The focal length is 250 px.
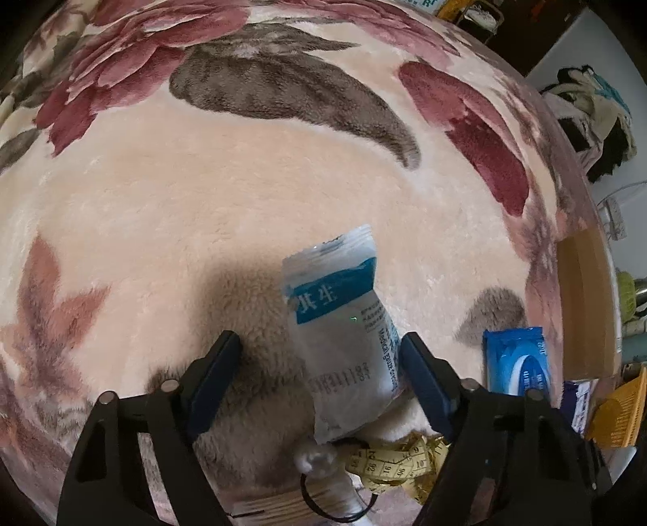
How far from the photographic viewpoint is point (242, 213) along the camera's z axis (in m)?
0.143

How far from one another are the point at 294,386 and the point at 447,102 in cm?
31.4

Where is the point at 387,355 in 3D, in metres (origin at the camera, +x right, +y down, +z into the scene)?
(0.027, 0.035, 0.098)

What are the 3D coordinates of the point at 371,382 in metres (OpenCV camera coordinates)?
(0.020, 0.047, 0.096)

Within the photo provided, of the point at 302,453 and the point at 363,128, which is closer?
the point at 302,453

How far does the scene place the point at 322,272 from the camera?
0.092 metres

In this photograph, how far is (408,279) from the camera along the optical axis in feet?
0.470

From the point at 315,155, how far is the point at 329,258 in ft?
0.317

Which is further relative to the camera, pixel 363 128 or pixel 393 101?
pixel 393 101

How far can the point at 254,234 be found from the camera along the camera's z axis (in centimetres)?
13.9

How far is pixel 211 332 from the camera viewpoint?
0.118 meters

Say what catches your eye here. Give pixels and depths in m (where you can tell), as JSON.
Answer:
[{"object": "yellow tape measure", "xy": [396, 457], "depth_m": 0.105}, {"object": "yellow mesh basket", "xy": [622, 412]}, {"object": "black hair tie", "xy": [324, 501]}, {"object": "floral fleece blanket", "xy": [201, 202], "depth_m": 0.144}]

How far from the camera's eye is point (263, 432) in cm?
10.6

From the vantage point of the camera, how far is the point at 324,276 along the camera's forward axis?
0.297ft

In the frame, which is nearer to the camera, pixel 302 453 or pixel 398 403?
pixel 302 453

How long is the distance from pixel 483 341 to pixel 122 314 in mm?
243

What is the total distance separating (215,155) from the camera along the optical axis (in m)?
0.156

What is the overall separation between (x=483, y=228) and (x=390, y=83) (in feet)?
0.596
